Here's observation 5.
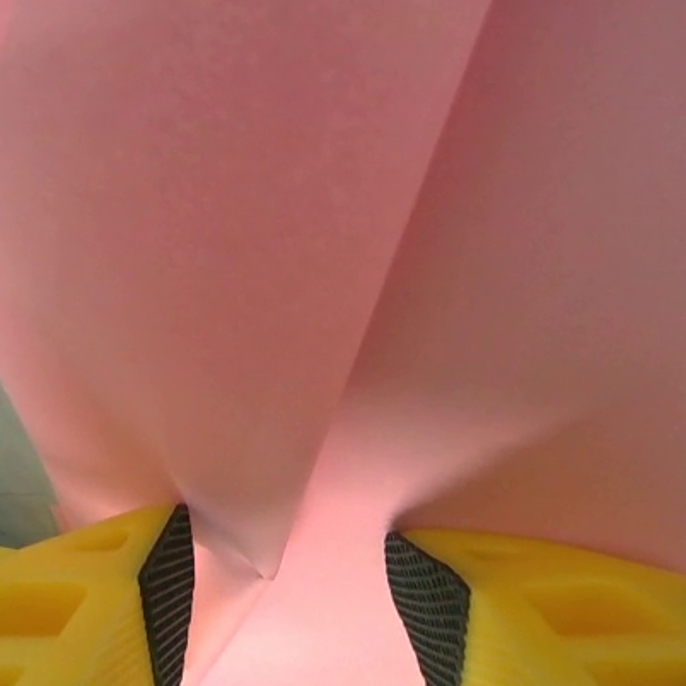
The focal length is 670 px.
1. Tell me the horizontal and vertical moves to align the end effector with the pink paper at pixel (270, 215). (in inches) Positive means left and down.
0.2, -2.0
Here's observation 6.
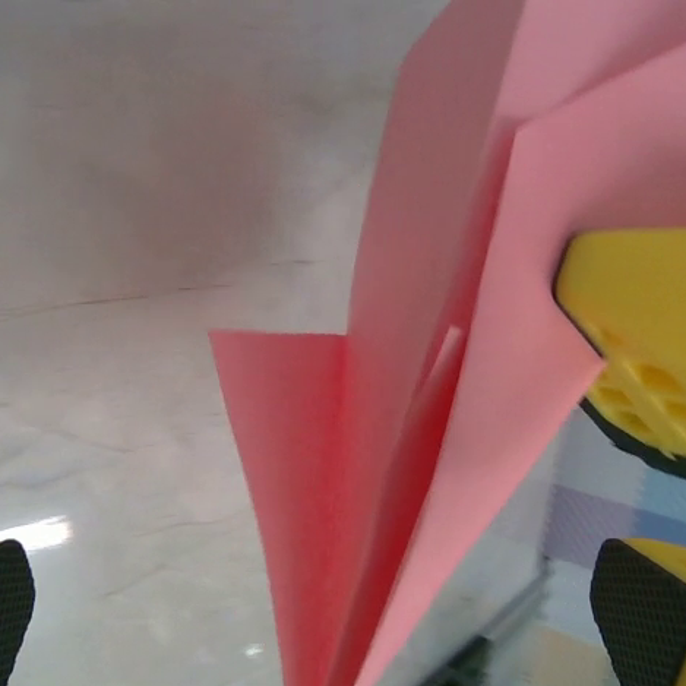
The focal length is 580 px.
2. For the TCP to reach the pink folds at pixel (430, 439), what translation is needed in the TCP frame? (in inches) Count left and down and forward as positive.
-0.9, -0.3, 1.0
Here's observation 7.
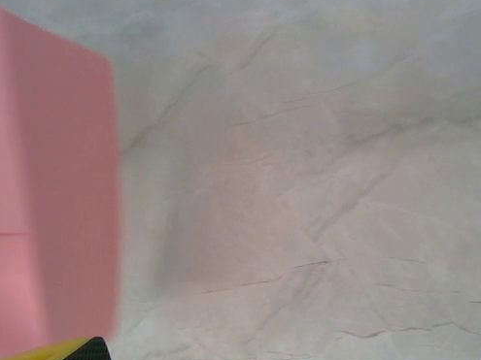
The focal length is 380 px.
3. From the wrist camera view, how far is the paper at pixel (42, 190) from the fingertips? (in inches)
6.3
